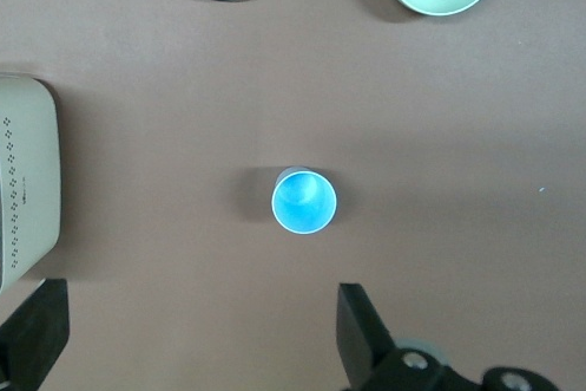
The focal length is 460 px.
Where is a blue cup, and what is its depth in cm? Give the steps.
Position in the image: (303, 201)
Endpoints: (295, 231), (313, 171)
Size in the image = √((313 - 295)² + (231 - 171)²) = 63 px
Physical size ≈ 8.2 cm
Distance from the camera = focal length · physical size / size in the image = 460 · 8.2 / 63 = 59.9 cm
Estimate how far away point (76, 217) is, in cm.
64.4
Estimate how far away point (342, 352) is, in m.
0.143
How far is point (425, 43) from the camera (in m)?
0.599
